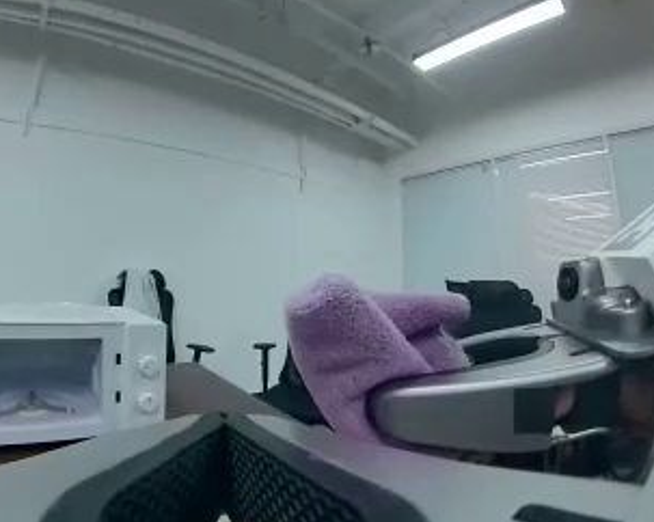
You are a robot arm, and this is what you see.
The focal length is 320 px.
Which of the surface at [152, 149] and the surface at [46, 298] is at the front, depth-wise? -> the surface at [46, 298]
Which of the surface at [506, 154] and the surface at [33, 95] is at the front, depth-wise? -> the surface at [33, 95]
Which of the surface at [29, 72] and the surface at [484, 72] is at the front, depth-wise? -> the surface at [29, 72]
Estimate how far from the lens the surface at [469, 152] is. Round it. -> roughly 3.5 m
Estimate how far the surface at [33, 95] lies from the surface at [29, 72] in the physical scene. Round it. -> roughly 0.2 m
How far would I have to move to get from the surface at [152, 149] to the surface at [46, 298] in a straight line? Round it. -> roughly 1.4 m
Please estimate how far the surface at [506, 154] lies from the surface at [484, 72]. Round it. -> roughly 1.0 m
